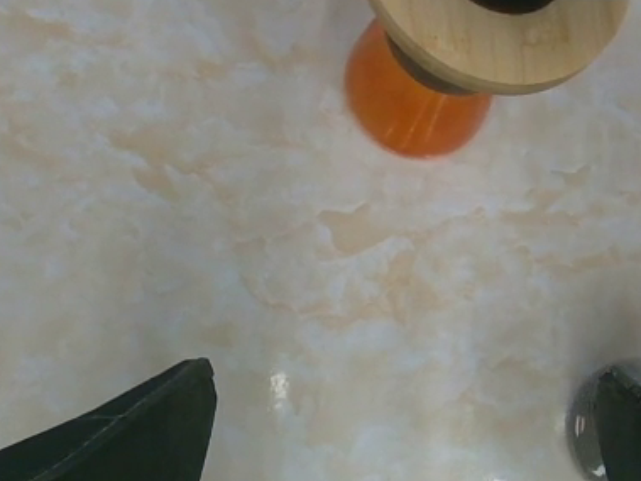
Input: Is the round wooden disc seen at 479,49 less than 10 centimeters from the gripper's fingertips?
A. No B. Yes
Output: A
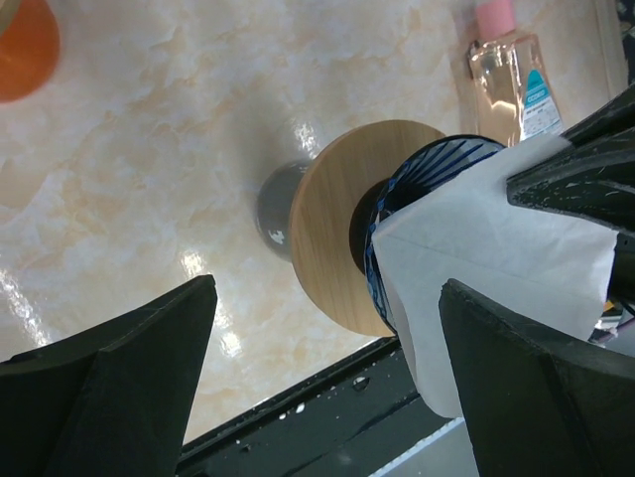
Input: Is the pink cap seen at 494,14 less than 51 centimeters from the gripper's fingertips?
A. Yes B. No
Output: A
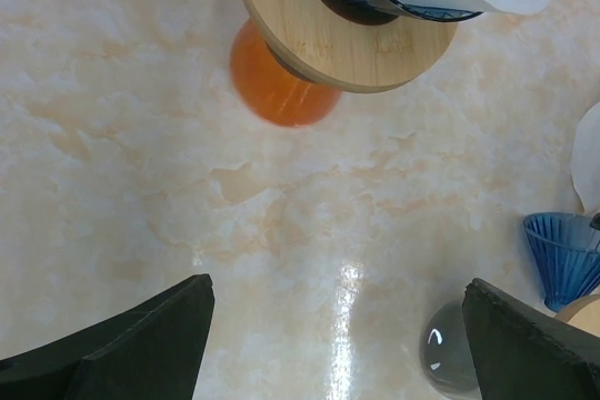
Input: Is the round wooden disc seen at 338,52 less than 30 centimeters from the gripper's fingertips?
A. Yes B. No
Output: A
